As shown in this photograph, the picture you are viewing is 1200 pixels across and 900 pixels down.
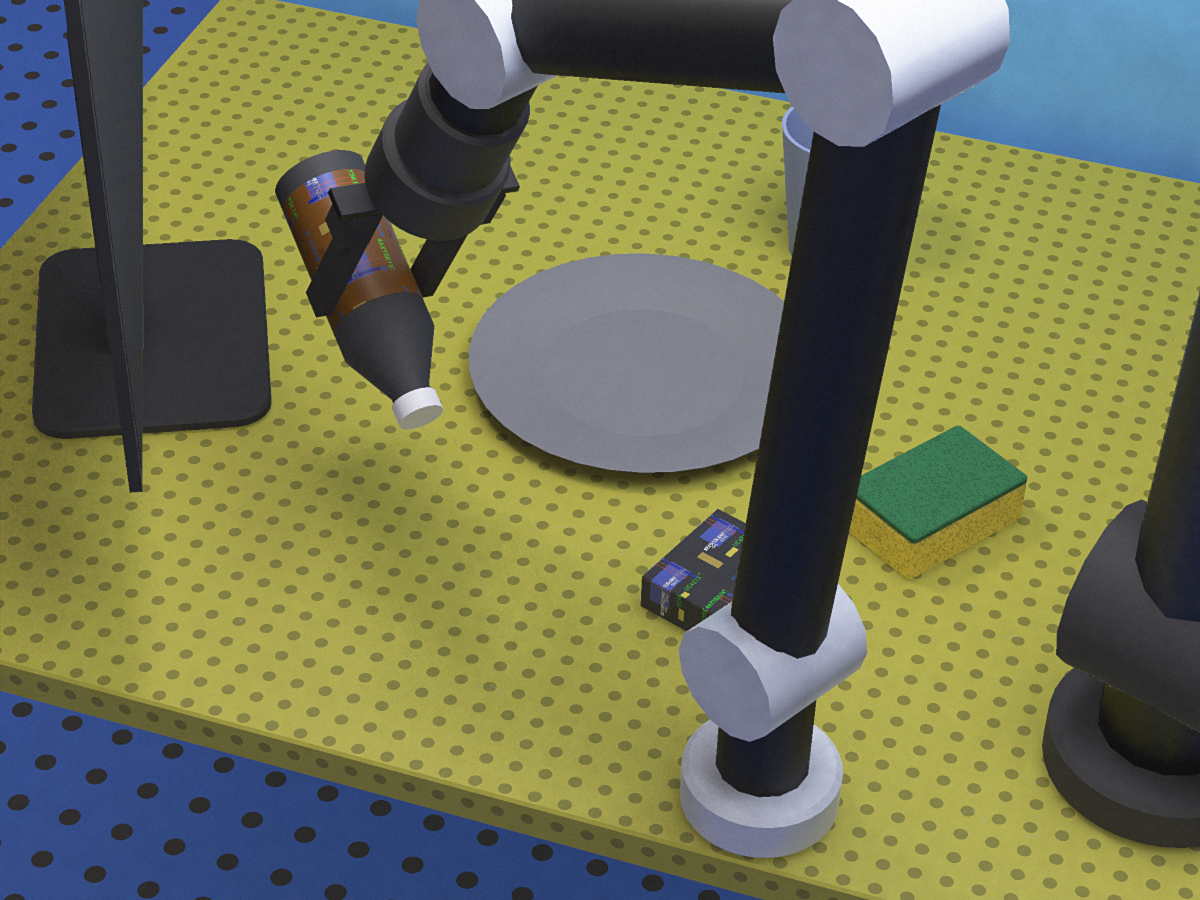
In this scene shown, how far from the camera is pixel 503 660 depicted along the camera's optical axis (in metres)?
1.636

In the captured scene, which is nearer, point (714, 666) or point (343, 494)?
point (714, 666)

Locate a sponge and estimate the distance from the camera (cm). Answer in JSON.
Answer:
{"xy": [936, 501], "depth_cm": 170.3}

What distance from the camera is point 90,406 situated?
1805mm

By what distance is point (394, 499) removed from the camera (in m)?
1.752

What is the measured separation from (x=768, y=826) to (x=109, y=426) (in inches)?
23.17

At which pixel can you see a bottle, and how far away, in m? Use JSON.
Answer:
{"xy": [373, 295], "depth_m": 1.598}

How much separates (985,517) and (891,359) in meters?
0.205

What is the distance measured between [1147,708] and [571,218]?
2.314ft

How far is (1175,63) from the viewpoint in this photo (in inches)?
80.46

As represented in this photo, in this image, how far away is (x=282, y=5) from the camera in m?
2.248

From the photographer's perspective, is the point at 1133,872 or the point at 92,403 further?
the point at 92,403

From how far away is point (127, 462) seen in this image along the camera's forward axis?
1557mm

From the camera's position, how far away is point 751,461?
179.0 centimetres

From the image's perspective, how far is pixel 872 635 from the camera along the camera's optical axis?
5.447ft

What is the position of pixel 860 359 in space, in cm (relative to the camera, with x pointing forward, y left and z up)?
(126.9, -13.1, 4.6)

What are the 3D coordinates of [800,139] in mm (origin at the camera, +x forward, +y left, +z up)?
(1950, -155, 240)

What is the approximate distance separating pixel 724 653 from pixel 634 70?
34.4 cm

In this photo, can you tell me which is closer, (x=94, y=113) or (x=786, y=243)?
(x=94, y=113)
